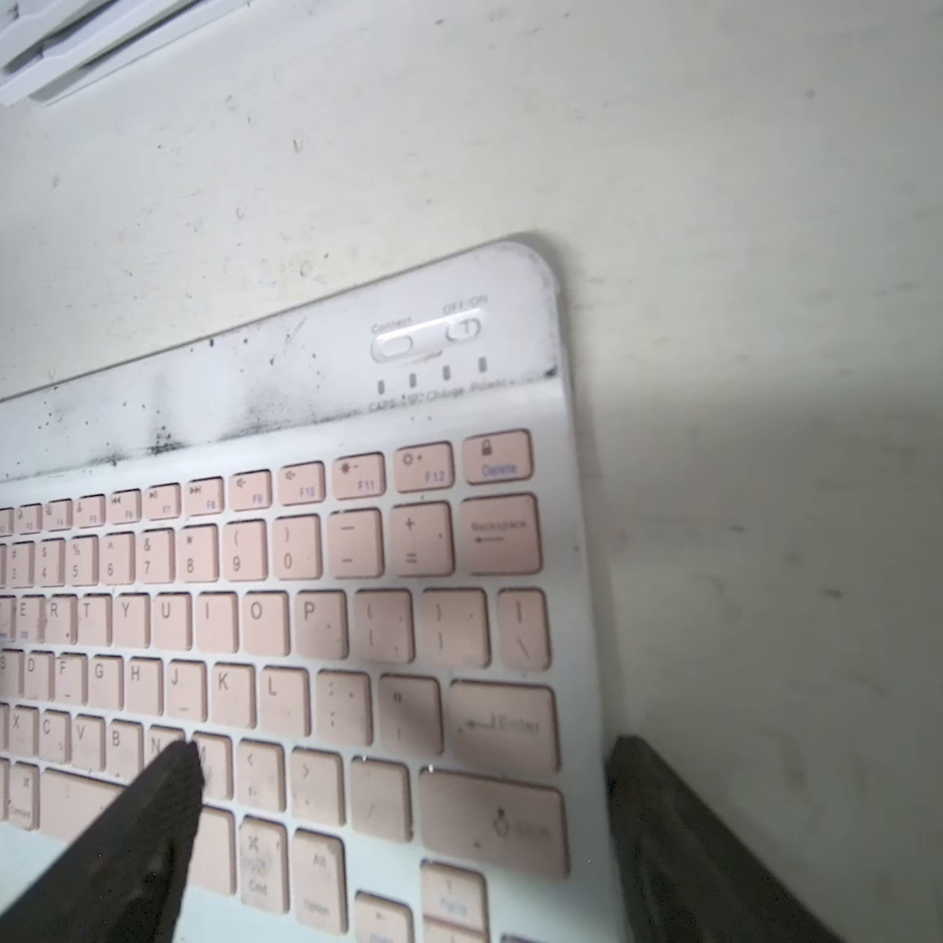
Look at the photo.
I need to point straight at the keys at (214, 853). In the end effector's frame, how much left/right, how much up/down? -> left 1.8 inches, down 2.0 inches
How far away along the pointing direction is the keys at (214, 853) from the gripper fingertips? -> 0.6 inches
